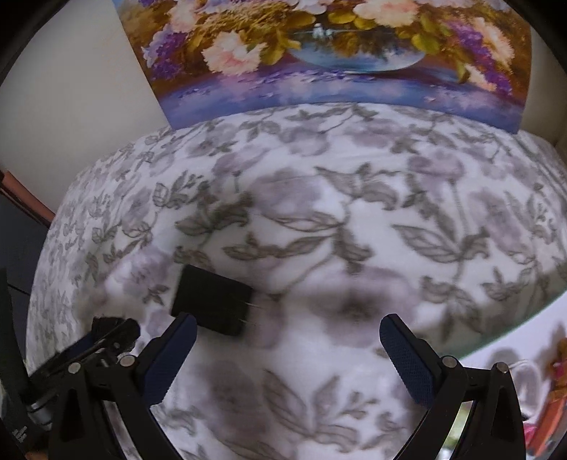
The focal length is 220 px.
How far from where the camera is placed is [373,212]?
0.169 meters

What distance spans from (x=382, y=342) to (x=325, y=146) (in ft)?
0.619

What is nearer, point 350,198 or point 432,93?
point 350,198

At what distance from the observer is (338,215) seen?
0.174 metres

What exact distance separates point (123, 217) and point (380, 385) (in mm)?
345

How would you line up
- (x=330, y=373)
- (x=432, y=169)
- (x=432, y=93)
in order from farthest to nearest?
(x=432, y=93) → (x=432, y=169) → (x=330, y=373)

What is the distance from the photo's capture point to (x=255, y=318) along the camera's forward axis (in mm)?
151

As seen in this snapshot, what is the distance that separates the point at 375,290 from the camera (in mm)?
140

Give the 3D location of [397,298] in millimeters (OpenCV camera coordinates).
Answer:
(80, 47, 133)

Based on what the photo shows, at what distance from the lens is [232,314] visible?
0.131 m

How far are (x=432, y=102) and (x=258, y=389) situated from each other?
1.224 ft

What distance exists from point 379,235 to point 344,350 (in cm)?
8.9

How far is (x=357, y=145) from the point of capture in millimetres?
208

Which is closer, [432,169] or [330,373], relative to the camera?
[330,373]

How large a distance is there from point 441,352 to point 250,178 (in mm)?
226

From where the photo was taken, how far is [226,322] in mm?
129

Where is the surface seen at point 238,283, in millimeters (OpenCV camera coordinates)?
(-29, 35, 140)

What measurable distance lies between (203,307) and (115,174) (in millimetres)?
367

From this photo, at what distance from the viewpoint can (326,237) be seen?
168mm

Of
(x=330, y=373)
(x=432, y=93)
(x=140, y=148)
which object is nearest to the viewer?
(x=330, y=373)

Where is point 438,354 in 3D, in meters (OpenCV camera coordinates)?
(0.109, 0.084, 0.107)

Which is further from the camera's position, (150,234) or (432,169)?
(150,234)

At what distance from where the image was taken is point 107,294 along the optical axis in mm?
189
